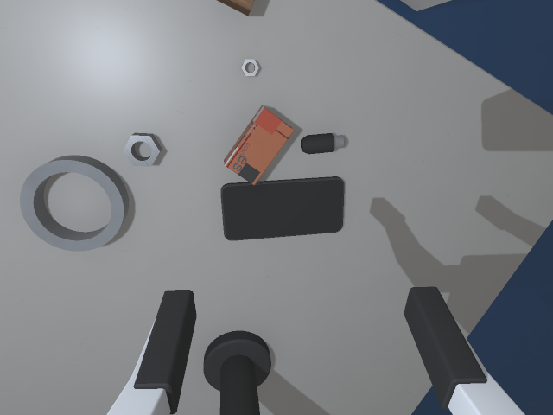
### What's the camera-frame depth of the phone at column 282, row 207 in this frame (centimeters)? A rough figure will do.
45 centimeters.

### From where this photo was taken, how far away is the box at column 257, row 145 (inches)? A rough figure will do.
16 inches.

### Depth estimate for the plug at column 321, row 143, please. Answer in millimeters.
413 millimeters.

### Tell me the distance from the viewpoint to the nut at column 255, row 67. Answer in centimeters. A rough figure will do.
39 centimeters.

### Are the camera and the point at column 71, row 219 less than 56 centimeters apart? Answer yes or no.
Yes.

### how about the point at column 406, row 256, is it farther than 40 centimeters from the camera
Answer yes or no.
Yes.

